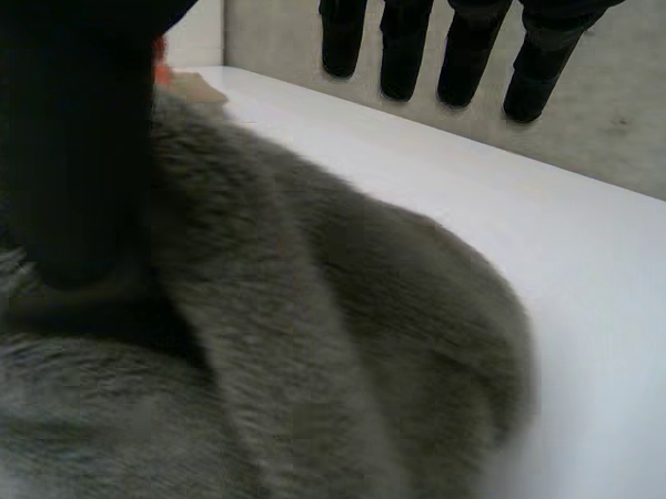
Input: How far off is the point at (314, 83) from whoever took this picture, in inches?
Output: about 32.9 inches
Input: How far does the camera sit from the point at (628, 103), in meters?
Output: about 0.537 meters
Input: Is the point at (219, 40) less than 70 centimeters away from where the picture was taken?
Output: nope
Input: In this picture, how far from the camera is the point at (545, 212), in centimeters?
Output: about 45.0 centimeters
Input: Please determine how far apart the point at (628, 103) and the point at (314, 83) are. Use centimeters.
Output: about 51.8 centimeters
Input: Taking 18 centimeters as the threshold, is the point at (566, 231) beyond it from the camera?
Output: yep
